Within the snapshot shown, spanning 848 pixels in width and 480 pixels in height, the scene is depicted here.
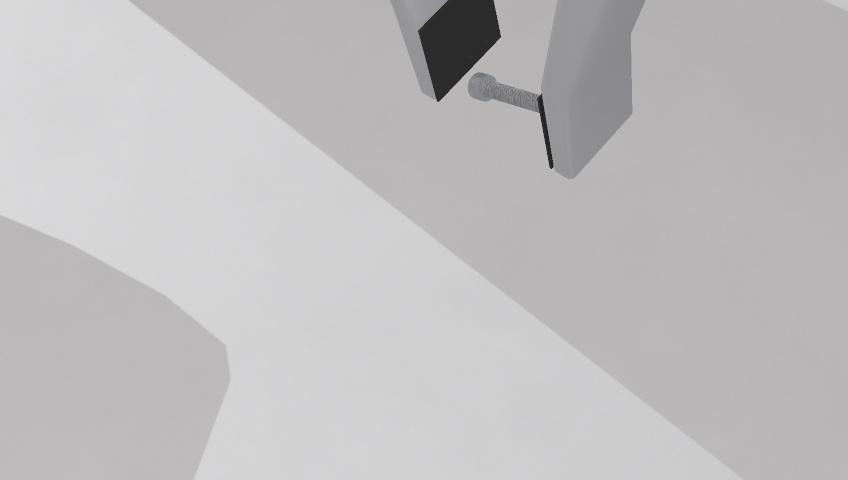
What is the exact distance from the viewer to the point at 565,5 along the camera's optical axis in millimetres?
288

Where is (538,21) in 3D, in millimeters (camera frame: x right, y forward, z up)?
(35, 493, 67)

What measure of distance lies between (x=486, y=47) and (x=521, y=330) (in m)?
0.094

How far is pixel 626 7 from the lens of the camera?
0.300m

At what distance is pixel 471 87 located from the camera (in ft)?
1.199

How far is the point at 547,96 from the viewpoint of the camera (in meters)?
0.322

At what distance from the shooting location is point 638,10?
0.313m

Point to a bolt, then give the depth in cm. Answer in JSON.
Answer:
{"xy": [500, 92], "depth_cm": 36.0}

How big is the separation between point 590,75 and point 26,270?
19.7 centimetres

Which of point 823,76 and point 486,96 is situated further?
point 823,76

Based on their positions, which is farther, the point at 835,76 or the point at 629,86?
the point at 835,76

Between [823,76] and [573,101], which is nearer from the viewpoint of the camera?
[573,101]

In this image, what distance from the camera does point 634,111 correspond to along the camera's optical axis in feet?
1.543

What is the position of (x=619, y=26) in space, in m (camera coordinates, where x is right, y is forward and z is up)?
(0.038, 0.308, 0.041)

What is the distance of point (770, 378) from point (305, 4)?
0.618 ft

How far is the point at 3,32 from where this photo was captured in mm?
500

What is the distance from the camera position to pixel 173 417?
418 mm

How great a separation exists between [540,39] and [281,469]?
16.2cm
